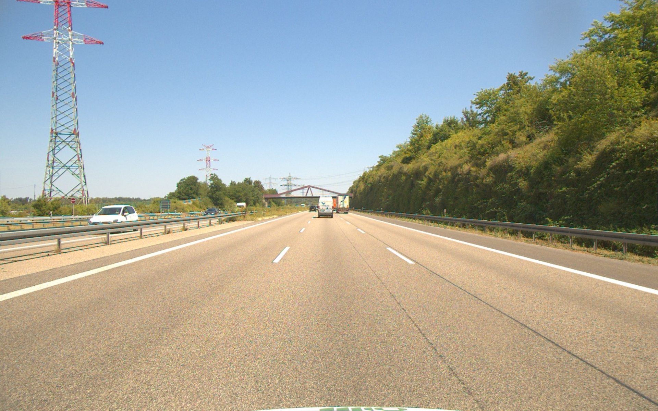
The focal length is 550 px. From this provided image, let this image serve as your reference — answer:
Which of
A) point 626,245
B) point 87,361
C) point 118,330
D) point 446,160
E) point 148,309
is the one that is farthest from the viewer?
point 446,160

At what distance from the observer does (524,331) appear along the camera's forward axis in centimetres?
692

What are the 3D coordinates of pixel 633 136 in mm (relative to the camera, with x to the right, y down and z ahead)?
(12903, -2717, 23887)

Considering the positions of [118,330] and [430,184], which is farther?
[430,184]

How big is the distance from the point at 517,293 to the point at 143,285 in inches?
276

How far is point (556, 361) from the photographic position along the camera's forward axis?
18.1 feet

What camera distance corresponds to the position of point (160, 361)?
5453 mm

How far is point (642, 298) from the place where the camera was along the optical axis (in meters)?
9.57

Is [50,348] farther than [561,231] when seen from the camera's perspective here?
No

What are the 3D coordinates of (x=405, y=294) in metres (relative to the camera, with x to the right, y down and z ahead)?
(1.26, 1.54, 9.77)

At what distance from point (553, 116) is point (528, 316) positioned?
33.4 m

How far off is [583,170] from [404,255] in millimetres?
14349

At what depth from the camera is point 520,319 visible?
25.1 feet

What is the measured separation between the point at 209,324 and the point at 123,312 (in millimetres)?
1644

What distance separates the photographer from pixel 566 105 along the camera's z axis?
3750cm

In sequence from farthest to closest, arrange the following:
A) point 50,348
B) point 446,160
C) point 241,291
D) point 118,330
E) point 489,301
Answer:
1. point 446,160
2. point 241,291
3. point 489,301
4. point 118,330
5. point 50,348

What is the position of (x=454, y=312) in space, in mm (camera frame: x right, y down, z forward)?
(1781, 1552, 8171)

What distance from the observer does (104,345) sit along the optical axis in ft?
19.9

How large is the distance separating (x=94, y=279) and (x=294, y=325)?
5.99 meters

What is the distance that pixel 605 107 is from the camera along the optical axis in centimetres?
2799

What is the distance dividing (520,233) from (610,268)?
47.8 feet

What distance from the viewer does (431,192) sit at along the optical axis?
62.9m

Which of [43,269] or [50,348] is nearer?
[50,348]
